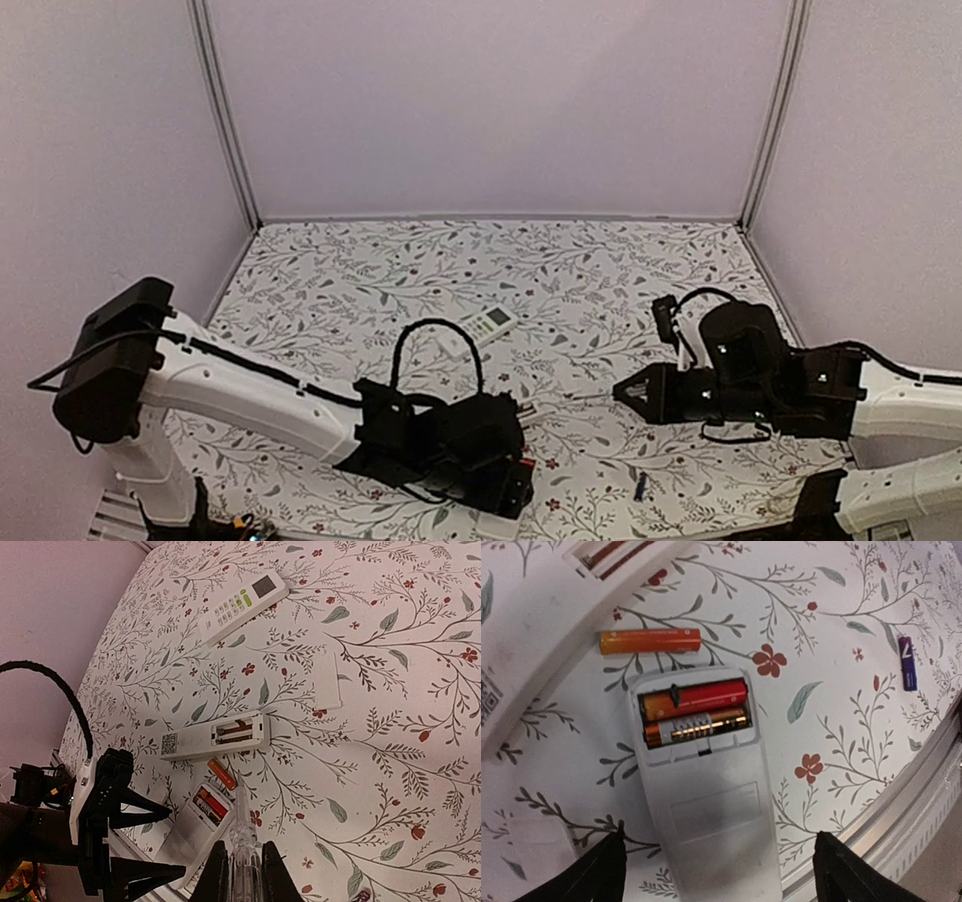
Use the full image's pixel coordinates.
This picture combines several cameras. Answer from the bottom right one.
Question: In the gripper's own frame, what is the left/right and up/down move toward the small dark battery at column 907, row 661 in millimeters? Roughly is fine.
Answer: Right by 145 mm, up by 58 mm

Question: Compute the x-y correction (end-effector frame, no approach) needed to point the gripper at the white remote control at column 706, row 813. Answer in millimeters. Roughly is fine.
Answer: Left by 6 mm, up by 9 mm

Question: gripper pushed 80 mm where it points... still short of the small dark battery at column 907, row 661? True or false?
Answer: True

Question: Should the arm shift up or down, in the image from its camera, to be aimed at the loose orange battery at column 650, row 639?
Answer: Up

Question: How far forward of the tool tip is the white remote control at column 706, row 813, along the tool axis in millimeters? Roughly is fine.
Answer: Approx. 12 mm

Question: How far must the end effector move forward until its tips are level with the loose orange battery at column 650, row 639 in millimeters? Roughly is fine.
Answer: Approx. 41 mm

Question: teleop check: sideways distance from claw to the loose orange battery at column 650, row 639 in millimeters? Roughly is fine.
Answer: Left by 29 mm

